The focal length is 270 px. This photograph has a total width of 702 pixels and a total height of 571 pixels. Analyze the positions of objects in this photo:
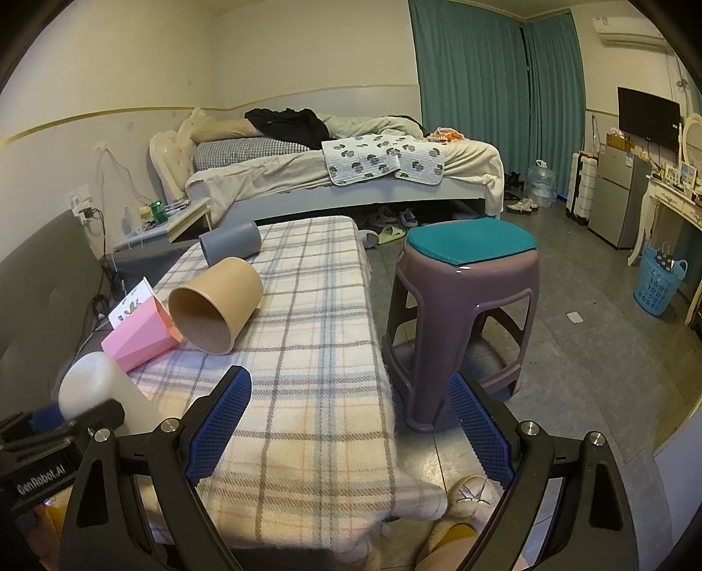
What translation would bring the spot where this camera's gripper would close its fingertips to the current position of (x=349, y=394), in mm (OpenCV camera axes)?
(-2, 46, 86)

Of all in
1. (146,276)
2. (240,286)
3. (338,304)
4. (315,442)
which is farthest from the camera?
(146,276)

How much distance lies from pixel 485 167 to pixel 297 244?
56.08 inches

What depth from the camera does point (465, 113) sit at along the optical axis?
2.38 meters

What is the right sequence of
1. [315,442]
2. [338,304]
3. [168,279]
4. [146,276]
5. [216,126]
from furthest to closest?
[216,126] > [146,276] > [168,279] > [338,304] > [315,442]

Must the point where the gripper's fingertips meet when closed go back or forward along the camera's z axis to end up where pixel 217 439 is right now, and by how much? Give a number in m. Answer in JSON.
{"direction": "back", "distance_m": 0.053}

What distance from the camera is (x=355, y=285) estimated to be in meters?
0.35

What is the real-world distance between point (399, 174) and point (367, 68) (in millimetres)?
1823

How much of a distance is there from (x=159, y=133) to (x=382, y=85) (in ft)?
7.21

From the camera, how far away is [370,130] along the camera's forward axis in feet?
5.14

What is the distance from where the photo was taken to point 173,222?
3.249 ft

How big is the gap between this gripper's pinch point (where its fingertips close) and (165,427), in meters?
0.09

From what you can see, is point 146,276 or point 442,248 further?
point 146,276

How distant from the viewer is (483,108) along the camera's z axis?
7.610ft

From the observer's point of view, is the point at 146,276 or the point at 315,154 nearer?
the point at 146,276

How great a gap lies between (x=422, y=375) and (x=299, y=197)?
1177 millimetres

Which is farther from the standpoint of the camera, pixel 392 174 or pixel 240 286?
pixel 392 174

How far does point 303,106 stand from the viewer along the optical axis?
226.3 centimetres

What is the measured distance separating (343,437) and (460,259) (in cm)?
39.1

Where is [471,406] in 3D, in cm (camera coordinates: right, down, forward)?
(4.3, 3.9, 8.4)

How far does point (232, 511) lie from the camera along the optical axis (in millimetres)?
131

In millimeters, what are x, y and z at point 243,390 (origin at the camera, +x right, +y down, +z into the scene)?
(-45, 40, 103)

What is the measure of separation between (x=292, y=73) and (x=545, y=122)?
9.809 ft

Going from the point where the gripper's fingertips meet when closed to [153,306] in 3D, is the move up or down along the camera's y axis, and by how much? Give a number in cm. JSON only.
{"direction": "up", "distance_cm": 2.4}

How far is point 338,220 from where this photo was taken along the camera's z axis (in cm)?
56.4

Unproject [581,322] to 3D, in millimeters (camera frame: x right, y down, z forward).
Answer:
(1018, 119, 864)

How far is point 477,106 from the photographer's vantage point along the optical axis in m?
2.31
